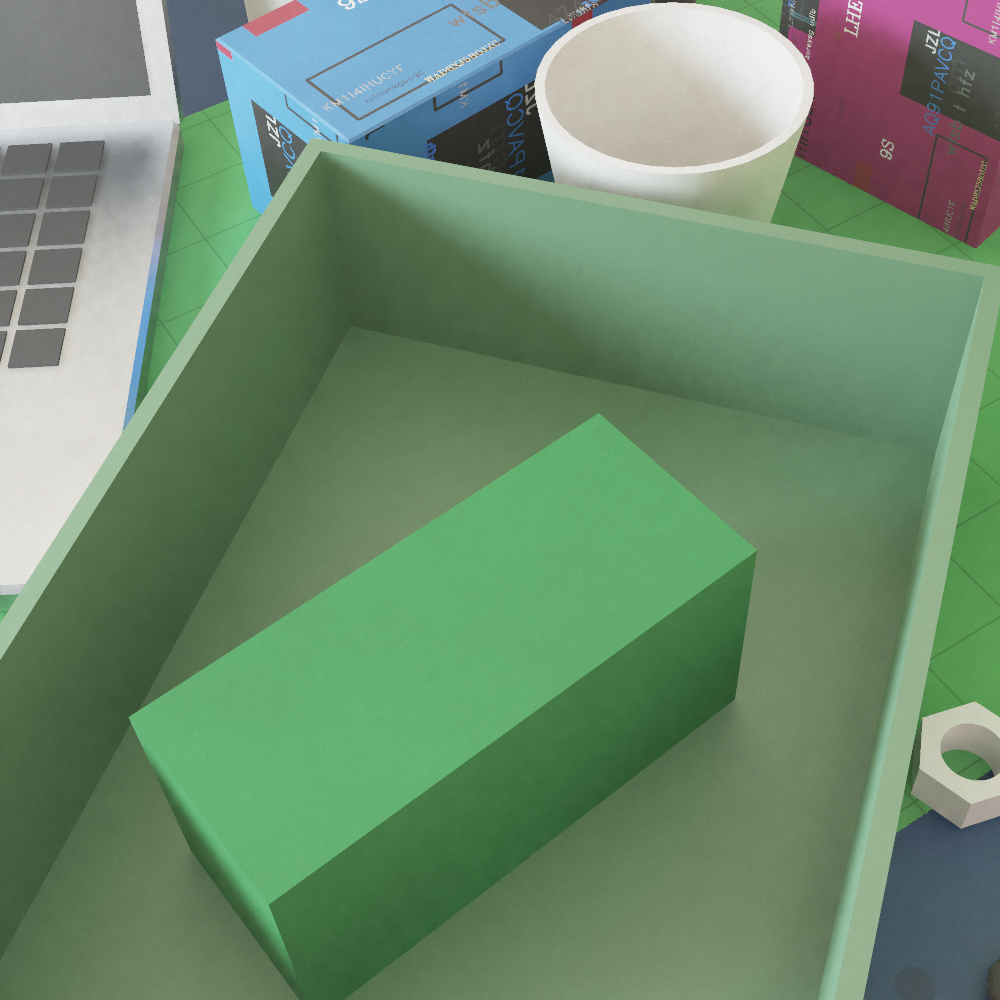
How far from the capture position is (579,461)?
1.221 ft

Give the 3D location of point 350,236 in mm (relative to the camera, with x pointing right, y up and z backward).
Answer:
(-46, 81, -467)

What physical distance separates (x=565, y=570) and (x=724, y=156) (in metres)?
0.207

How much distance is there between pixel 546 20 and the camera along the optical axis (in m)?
0.484

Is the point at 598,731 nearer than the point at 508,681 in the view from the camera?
No

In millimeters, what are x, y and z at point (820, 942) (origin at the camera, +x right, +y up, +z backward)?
(77, -106, -364)

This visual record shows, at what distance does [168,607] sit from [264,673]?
0.086 meters

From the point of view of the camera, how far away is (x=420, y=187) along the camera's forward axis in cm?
44.1

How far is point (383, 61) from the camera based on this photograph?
0.475 metres

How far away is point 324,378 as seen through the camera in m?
0.485

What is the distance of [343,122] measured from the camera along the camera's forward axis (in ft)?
1.499

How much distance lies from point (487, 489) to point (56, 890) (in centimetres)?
14.8

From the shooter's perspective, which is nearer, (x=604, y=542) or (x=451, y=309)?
(x=604, y=542)

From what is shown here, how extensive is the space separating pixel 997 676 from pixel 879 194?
7.63 inches

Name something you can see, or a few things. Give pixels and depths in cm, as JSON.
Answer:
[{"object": "cup", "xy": [675, 107], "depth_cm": 49.9}]

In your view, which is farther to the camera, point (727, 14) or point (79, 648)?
point (727, 14)

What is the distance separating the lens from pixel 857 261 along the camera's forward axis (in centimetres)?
40.9

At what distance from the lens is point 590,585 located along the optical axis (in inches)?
13.75
